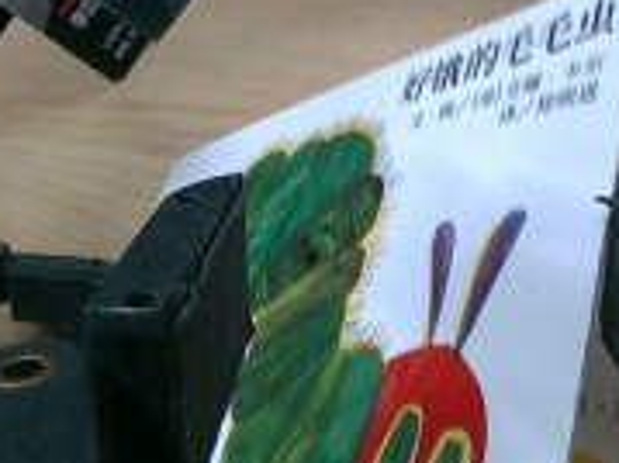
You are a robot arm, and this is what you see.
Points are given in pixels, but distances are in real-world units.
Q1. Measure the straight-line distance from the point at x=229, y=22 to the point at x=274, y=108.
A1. Around 7.5 cm.

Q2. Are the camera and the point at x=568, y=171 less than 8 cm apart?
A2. Nope.

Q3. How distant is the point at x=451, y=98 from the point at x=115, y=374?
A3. Around 10.2 cm.

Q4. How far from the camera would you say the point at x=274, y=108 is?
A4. Around 26.6 cm.

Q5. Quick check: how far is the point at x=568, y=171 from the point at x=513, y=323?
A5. Around 2.2 cm.

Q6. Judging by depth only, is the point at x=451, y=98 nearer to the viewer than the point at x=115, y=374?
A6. Nope.

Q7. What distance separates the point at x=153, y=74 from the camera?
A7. Around 34.6 cm.

